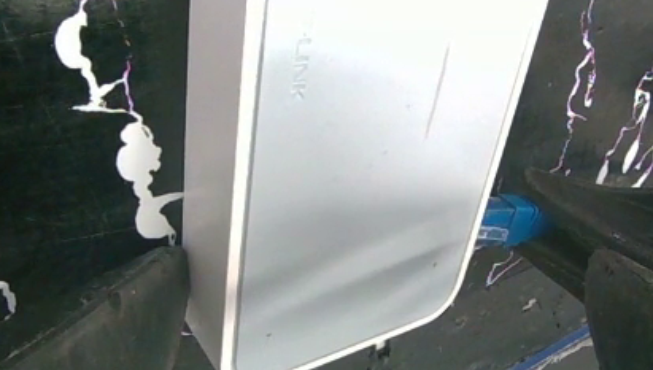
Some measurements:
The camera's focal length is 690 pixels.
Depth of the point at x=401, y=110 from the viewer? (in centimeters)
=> 13.2
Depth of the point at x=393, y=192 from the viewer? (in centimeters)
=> 14.5
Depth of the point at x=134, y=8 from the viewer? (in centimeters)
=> 11.9
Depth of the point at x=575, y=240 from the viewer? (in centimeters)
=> 19.0
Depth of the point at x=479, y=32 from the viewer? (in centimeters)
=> 13.1
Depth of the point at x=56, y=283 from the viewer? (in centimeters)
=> 14.1
